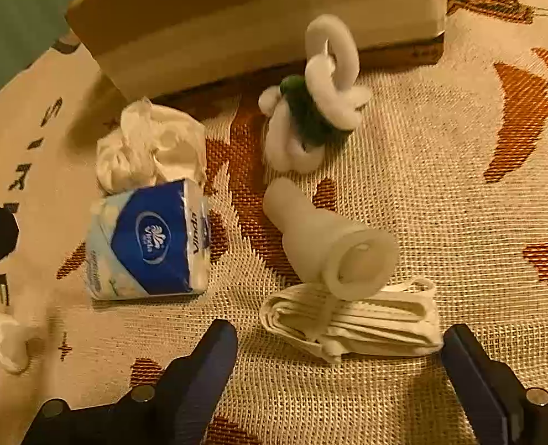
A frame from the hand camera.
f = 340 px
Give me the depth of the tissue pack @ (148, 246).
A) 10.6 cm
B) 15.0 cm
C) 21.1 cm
B

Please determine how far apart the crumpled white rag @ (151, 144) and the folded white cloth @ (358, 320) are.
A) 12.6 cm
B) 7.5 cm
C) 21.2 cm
A

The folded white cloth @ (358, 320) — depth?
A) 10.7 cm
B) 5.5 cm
A

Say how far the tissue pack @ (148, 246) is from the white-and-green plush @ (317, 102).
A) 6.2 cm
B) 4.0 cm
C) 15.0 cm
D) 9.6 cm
D

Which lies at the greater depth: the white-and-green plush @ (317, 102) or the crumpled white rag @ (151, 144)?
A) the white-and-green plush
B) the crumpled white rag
B

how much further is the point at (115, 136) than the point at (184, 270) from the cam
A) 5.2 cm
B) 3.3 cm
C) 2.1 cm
A

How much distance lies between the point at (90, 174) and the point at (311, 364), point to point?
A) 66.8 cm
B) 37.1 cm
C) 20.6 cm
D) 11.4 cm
C

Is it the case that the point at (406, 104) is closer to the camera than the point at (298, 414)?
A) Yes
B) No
B

